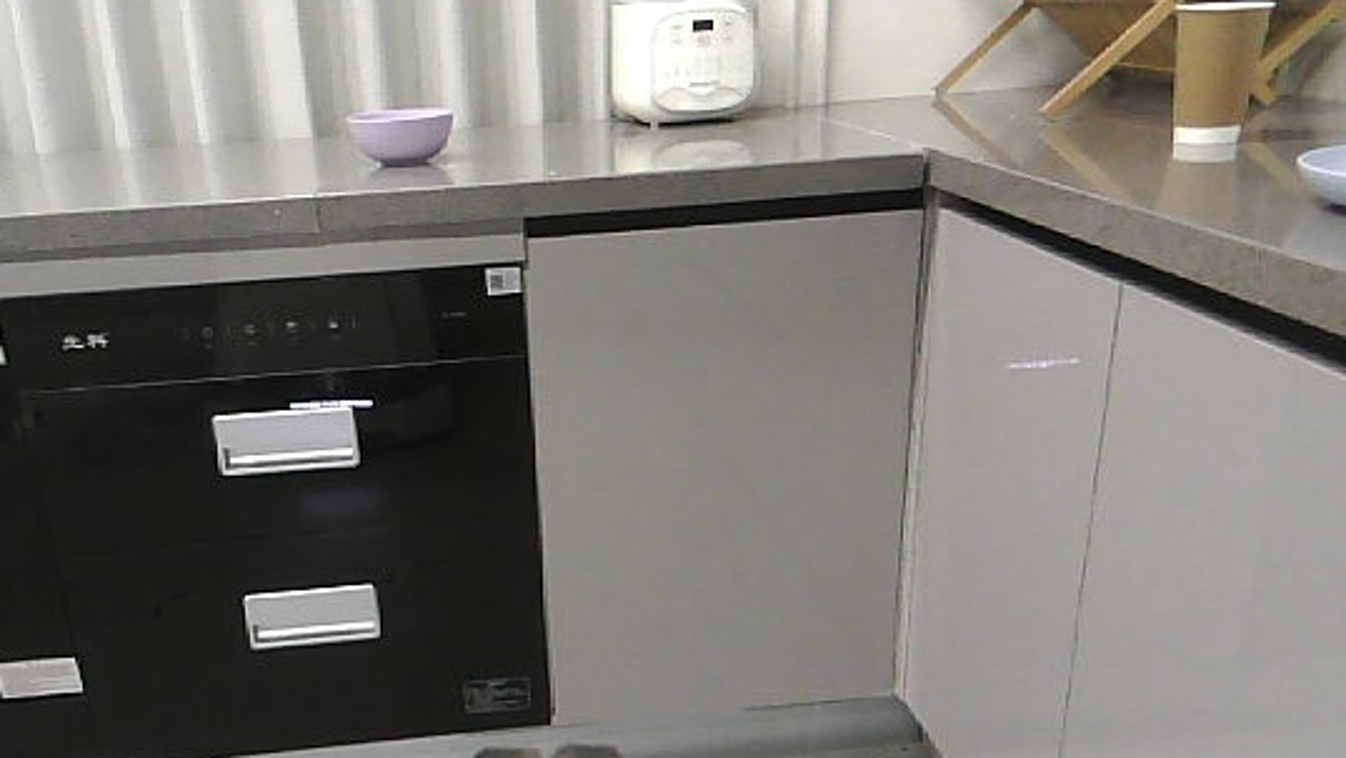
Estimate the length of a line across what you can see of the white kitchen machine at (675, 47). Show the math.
Actual size ≈ 20.7 cm
Edge pixels: (611, 47), (756, 47)
Size in the image = 756 − 611 = 145 px
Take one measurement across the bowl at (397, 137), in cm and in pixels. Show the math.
Actual size ≈ 11.9 cm
Edge pixels: (351, 137), (449, 137)
Size in the image = 449 − 351 = 98 px
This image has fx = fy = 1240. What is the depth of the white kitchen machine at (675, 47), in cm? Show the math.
Distance = focal length × actual size ÷ size in the image = 1240 × 20.7 ÷ 145 = 177.0 cm
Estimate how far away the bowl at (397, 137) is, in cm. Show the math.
Distance = focal length × actual size ÷ size in the image = 1240 × 11.9 ÷ 98 = 150.6 cm
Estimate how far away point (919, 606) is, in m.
1.550
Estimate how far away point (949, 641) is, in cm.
146.5
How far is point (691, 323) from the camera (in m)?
1.459
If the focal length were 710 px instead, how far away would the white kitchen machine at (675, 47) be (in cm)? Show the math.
Distance = focal length × actual size ÷ size in the image = 710 × 20.7 ÷ 145 = 101.4 cm
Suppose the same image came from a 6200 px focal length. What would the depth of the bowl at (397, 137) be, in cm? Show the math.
Distance = focal length × actual size ÷ size in the image = 6200 × 11.9 ÷ 98 = 752.9 cm
